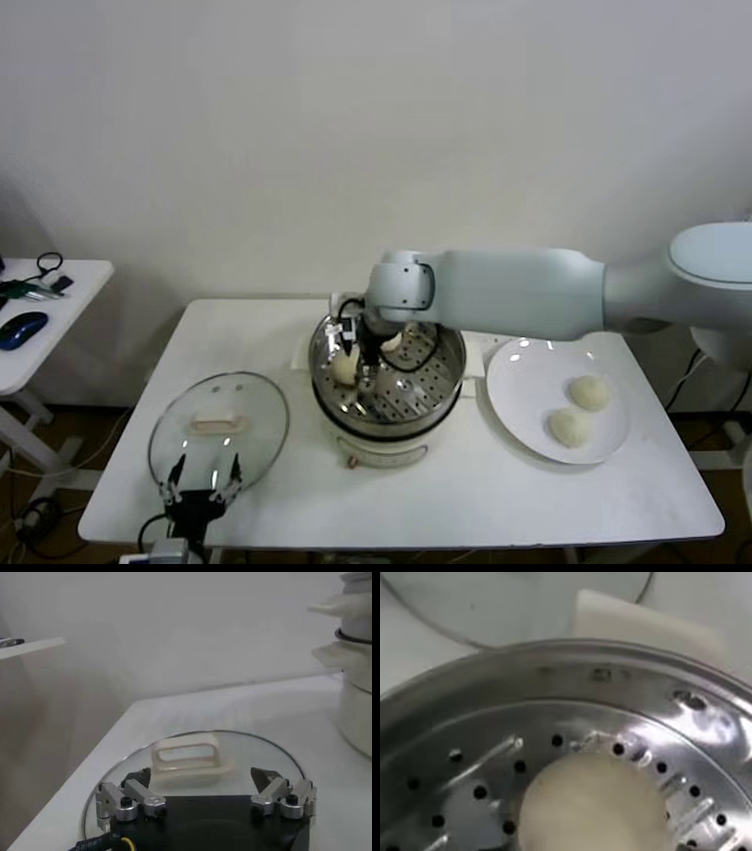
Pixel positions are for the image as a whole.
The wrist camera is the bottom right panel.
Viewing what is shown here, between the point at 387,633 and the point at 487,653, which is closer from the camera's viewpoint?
the point at 487,653

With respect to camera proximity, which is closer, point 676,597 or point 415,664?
point 415,664

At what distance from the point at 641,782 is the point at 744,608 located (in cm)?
32.9

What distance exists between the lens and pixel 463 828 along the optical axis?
9.17 inches

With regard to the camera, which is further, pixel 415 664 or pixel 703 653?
pixel 415 664

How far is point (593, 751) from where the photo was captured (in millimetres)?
258

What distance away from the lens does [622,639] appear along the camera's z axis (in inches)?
8.82

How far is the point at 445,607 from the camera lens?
16.12 inches

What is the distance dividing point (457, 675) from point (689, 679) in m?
0.10

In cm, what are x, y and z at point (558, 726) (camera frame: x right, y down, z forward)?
(-0.4, 0.8, 25.7)

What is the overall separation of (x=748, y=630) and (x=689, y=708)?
29.2cm

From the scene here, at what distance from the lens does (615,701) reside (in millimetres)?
249

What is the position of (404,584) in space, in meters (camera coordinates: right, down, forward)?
(-0.135, -0.106, 0.406)

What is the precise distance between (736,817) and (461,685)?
0.559 feet

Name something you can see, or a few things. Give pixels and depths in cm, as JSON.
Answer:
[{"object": "baozi", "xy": [593, 822], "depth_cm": 21.4}]

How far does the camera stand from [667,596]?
468mm

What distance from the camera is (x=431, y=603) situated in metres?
0.41

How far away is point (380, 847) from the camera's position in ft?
0.73
